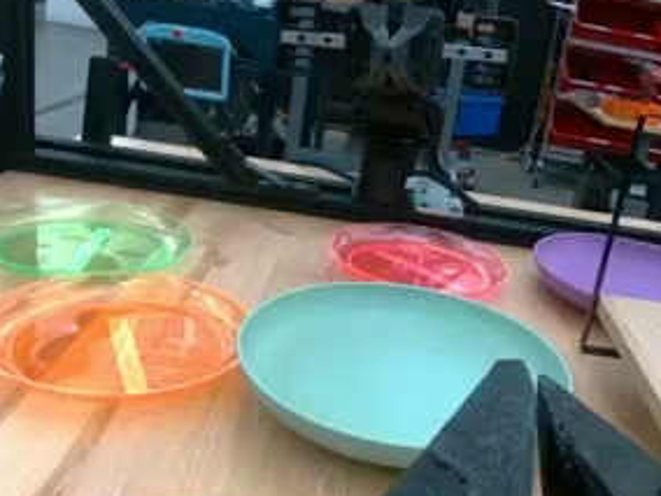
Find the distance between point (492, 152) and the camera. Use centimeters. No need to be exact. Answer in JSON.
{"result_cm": 472}
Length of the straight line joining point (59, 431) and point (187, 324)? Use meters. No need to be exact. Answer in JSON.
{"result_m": 0.13}
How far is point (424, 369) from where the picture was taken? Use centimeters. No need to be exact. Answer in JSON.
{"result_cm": 48}
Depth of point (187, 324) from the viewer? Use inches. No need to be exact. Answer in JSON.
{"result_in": 20}
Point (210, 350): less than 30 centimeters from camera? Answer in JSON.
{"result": false}
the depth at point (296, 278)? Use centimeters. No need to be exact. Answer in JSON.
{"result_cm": 60}
